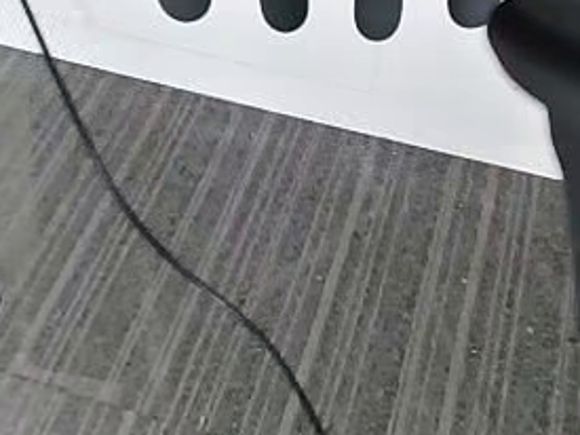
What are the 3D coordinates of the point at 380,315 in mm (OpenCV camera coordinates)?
(103, 110, 742)

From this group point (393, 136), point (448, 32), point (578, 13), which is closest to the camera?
point (578, 13)

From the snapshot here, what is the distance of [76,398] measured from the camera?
735 millimetres

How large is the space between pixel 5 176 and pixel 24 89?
5.45 inches

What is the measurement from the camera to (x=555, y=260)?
750mm

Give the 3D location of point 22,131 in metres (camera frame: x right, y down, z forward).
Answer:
(-0.348, -0.116, 0.904)

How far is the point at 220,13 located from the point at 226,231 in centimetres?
25.8

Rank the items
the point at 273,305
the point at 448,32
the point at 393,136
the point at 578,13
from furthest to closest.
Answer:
the point at 393,136, the point at 273,305, the point at 448,32, the point at 578,13

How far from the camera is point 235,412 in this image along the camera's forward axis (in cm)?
71.1

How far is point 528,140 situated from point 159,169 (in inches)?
18.32

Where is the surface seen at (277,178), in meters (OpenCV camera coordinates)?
(-0.016, -0.051, 0.838)

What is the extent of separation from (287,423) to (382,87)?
0.39 metres

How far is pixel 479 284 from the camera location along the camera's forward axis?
29.39 inches

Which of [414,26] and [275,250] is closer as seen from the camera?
[414,26]

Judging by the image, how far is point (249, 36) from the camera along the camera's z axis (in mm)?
771

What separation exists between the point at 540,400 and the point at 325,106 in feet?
1.42

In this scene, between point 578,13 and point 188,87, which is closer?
point 578,13

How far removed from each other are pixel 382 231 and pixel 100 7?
0.45 meters

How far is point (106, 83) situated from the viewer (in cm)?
93.1

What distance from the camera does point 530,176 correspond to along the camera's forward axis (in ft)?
2.64

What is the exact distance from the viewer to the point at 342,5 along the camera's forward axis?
0.67 meters

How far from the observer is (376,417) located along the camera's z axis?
2.276 ft
